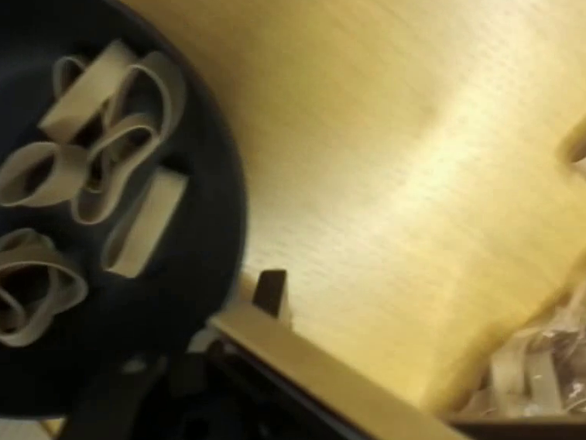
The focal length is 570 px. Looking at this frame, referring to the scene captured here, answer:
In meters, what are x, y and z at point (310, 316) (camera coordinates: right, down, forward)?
(0.010, 0.050, 0.297)

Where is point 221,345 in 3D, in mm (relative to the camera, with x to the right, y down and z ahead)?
(-14, 25, 114)

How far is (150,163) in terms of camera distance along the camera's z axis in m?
0.259

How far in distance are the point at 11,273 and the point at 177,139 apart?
0.304ft

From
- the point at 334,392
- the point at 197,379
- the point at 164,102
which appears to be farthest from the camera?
the point at 164,102

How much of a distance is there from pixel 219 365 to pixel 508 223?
205 mm

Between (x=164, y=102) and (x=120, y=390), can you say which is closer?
(x=120, y=390)

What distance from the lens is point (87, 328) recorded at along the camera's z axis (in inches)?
10.49

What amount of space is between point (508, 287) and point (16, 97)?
0.817 feet

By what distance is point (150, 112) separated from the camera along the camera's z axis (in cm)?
24.8

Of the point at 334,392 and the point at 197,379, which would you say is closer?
the point at 334,392

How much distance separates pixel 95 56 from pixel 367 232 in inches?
5.66

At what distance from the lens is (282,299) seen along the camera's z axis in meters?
0.139

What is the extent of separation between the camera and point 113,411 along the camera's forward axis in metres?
0.093

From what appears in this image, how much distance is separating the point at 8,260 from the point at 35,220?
0.030 meters

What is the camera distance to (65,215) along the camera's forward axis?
26.9 centimetres

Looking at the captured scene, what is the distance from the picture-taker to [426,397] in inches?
12.40

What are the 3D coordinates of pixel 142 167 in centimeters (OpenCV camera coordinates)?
(-6.7, -2.3, 25.9)

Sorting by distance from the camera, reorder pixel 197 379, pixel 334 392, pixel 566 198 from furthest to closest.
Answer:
pixel 566 198, pixel 197 379, pixel 334 392

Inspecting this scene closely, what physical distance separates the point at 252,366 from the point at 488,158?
191 mm

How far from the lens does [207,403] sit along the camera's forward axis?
111 millimetres

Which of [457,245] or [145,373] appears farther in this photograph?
[457,245]

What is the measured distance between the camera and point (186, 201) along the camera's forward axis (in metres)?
0.265
